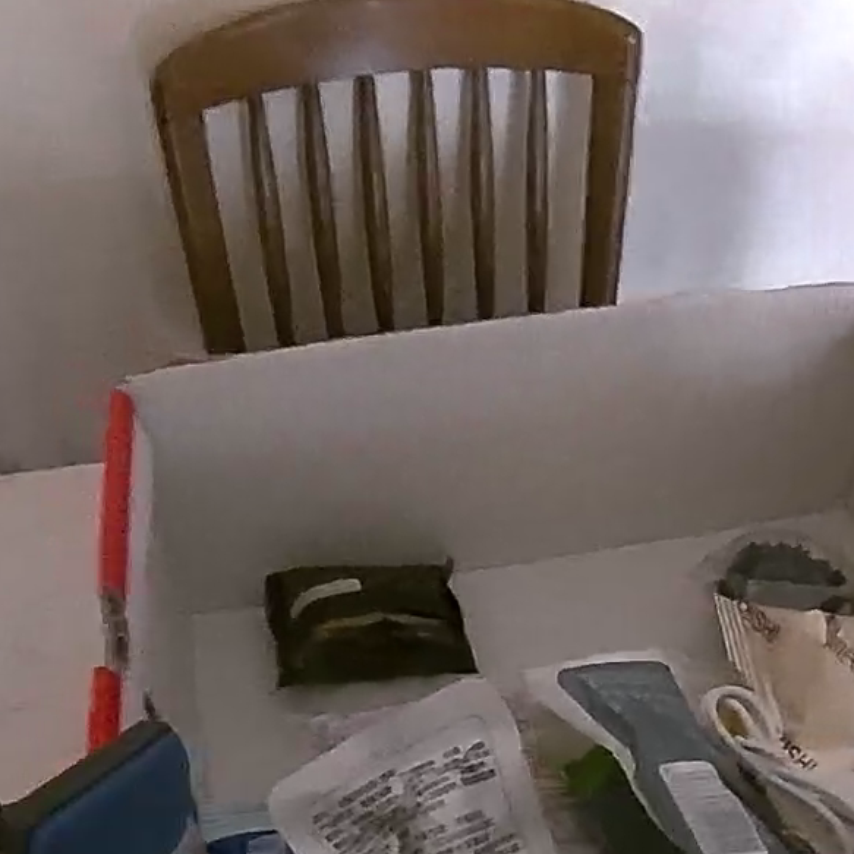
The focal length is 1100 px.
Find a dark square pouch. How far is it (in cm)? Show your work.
Pixel: (366, 621)
Opposite edges: (270, 630), (461, 614)
Size in pixels = sqrt((461 - 270)**2 + (630 - 614)**2) = 192 px
Physical size ~ 6.6 cm
Distance from the camera = focal length * physical size / size in pixels = 1100 * 6.6 / 192 = 37.8 cm
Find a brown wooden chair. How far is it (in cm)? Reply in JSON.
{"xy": [406, 34], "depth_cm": 93.8}
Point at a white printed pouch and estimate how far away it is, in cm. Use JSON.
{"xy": [415, 819], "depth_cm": 26.9}
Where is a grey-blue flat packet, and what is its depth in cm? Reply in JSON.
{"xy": [673, 760], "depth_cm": 27.2}
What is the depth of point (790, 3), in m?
1.03
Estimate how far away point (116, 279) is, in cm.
105.2
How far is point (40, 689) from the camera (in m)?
0.36
